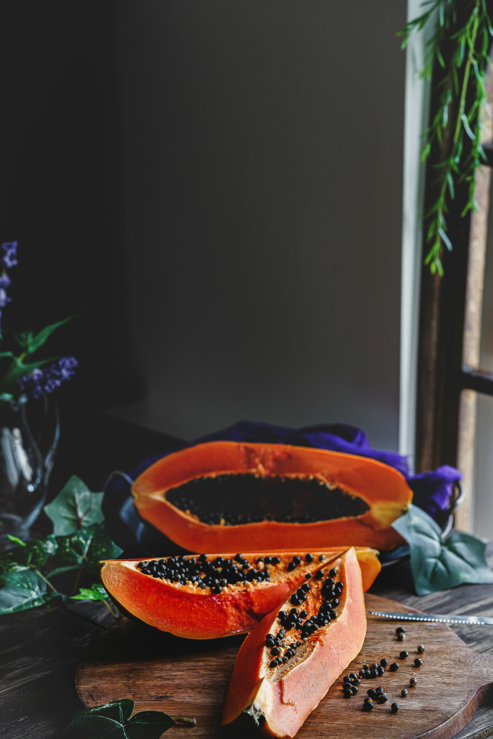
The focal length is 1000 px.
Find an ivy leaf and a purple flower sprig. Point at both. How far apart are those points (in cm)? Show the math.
Ivy leaf: pixel (84, 550), depth ≈ 97.1 cm
Purple flower sprig: pixel (47, 377), depth ≈ 105.3 cm
Gap in the image plane ≈ 17.5 cm
Depth gap = 105.3 - 97.1 = 8.2 cm
Distance = √(gap in the image plane² + depth gap²) = √(17.5² + 8.2²) = 19.3 cm
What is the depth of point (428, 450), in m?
1.248
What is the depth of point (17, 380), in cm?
105.8
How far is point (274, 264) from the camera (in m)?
1.357
